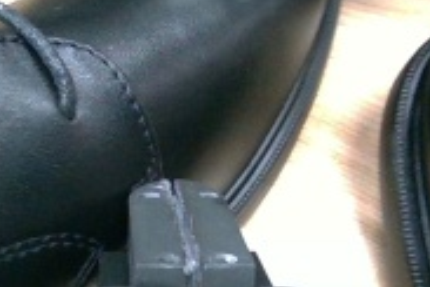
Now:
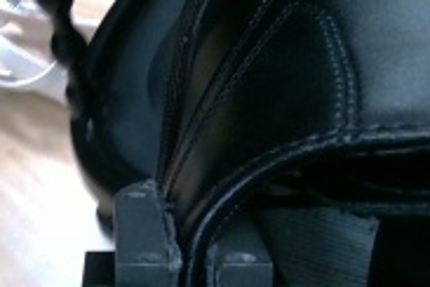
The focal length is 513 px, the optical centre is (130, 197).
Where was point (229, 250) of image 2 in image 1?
on the gripper
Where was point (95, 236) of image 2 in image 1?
out of view
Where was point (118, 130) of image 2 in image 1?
out of view
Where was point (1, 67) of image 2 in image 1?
out of view
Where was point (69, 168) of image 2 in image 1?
out of view
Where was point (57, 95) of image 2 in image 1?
out of view
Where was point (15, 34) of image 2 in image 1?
out of view
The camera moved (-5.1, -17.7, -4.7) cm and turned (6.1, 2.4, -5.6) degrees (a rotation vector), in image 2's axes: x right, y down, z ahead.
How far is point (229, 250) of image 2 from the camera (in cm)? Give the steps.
In image 1: it moves with the camera, so can't triangulate
Estimated depth ≈ 8.3 cm
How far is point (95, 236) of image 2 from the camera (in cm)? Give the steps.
In image 1: out of view, so can't triangulate
Estimated depth ≈ 33.1 cm
